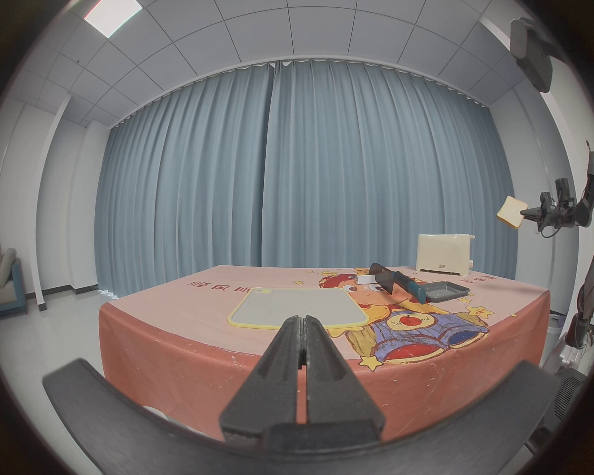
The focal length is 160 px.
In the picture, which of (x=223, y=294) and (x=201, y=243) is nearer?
(x=223, y=294)

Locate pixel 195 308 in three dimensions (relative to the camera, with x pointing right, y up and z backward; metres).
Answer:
(-0.212, -0.147, -0.286)

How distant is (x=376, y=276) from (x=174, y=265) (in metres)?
1.677

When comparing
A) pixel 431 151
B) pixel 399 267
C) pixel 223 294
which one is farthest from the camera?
pixel 431 151

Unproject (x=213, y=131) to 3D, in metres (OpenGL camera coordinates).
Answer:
(-0.805, 1.025, -1.269)

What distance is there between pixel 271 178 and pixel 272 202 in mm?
189

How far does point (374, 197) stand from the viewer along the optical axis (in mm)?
1181

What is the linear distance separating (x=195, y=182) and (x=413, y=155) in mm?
1957

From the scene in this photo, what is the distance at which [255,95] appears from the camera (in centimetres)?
122.9

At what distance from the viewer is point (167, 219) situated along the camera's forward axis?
1.309 metres

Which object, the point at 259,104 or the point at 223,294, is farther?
the point at 259,104

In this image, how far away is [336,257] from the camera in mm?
1201

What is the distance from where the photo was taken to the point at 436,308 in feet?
0.836

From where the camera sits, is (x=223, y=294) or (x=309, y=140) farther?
(x=309, y=140)

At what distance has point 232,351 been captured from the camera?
0.174 meters

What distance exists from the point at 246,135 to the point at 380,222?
135.5 centimetres

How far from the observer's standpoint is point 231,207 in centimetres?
122.2

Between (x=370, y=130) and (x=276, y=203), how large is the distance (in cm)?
105.3

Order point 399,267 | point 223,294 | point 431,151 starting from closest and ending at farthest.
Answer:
point 223,294 → point 399,267 → point 431,151

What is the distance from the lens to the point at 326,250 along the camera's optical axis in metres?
1.208

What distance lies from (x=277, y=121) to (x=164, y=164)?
1.251 meters

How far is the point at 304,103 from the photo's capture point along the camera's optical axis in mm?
1207

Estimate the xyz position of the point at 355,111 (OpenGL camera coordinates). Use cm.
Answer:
(53.2, 115.8, -118.6)
